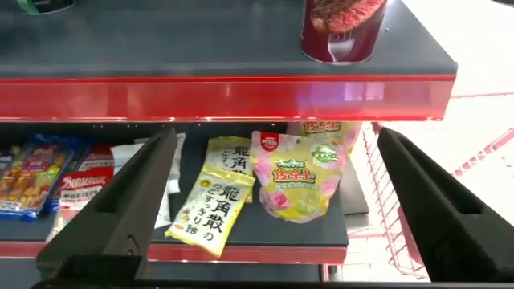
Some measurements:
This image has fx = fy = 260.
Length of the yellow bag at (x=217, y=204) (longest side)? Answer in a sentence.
I make the yellow bag at (x=217, y=204) about 7.2 inches.
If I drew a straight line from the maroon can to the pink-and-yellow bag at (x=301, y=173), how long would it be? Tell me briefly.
approx 12.8 inches
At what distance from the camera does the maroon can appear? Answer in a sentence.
Its depth is about 8.1 inches.
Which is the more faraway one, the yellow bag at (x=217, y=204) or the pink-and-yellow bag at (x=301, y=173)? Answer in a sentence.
The yellow bag is the farther one.
